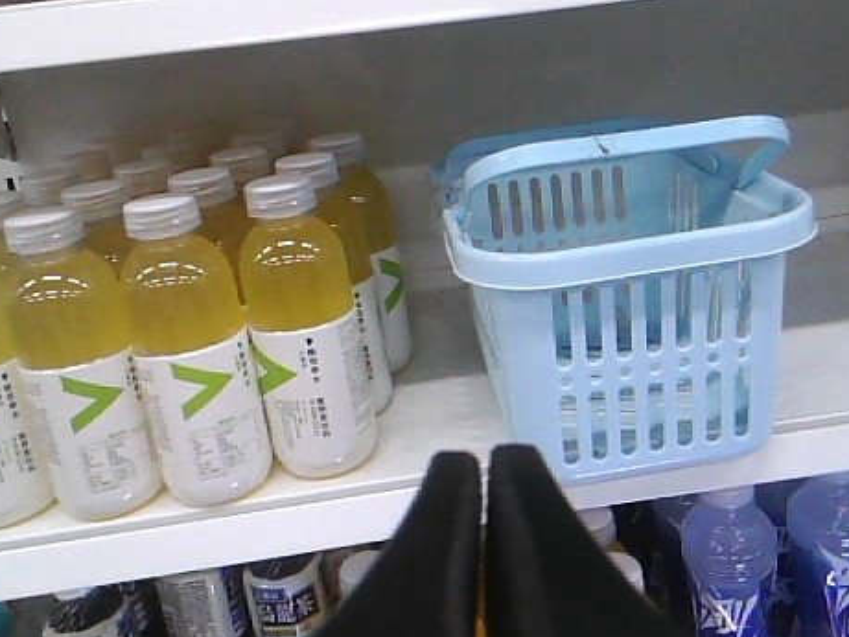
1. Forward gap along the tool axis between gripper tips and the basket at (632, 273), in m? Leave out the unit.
0.326
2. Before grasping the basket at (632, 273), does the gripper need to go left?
nope
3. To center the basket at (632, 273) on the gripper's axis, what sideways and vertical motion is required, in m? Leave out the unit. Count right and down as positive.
0.082, 0.092
